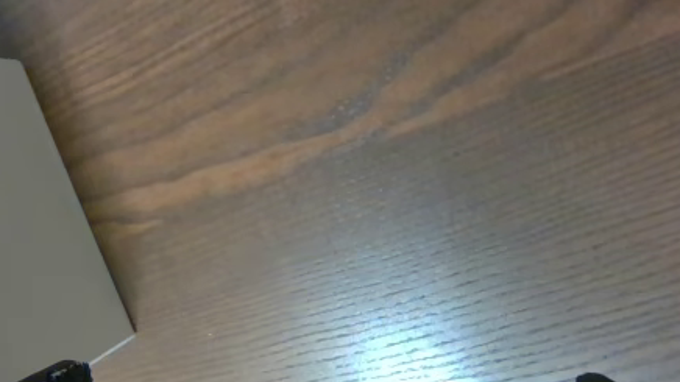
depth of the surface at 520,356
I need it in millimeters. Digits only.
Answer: 248
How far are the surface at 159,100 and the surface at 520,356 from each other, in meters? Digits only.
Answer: 0.235
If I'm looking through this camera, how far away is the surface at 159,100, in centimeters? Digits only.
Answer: 28.4
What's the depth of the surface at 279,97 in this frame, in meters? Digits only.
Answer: 0.264
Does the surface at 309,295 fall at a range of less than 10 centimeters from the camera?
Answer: No.
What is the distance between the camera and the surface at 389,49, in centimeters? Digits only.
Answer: 24.5
